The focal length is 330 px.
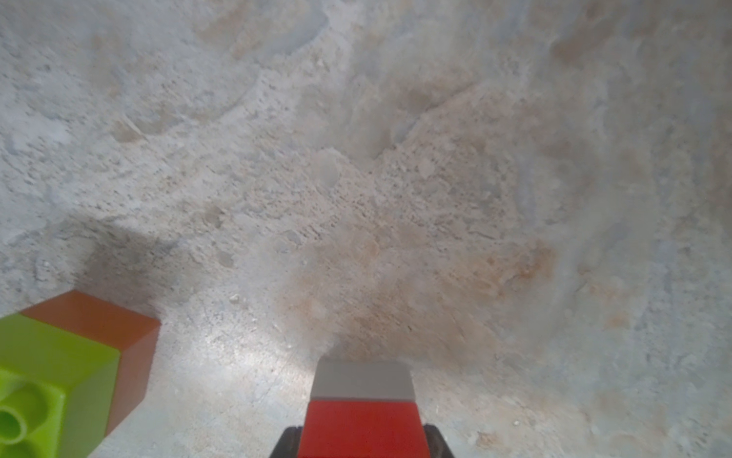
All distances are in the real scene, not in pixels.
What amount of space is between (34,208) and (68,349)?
0.05 m

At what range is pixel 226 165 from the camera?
105 millimetres

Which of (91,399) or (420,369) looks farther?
(420,369)

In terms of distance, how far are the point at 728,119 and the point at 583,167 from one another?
42 mm

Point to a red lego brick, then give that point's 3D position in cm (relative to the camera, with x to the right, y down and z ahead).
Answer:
[362,448], at (-0.1, 4.7, 7.2)

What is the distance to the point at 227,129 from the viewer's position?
10.3cm

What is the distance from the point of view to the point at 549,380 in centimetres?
11.5

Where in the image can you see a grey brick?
(362, 380)

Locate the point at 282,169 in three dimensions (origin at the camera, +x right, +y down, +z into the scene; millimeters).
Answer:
(-27, -17, 105)

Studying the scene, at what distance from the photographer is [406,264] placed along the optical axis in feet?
0.36

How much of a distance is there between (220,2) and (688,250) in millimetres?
161

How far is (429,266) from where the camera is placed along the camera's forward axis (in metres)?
0.11

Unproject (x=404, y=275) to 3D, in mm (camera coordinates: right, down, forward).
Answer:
(13, 15, 110)

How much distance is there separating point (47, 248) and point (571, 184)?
0.569 ft

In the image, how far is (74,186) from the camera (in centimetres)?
10.6

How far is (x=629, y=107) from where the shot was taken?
4.03 inches

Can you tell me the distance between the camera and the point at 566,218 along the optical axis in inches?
4.21
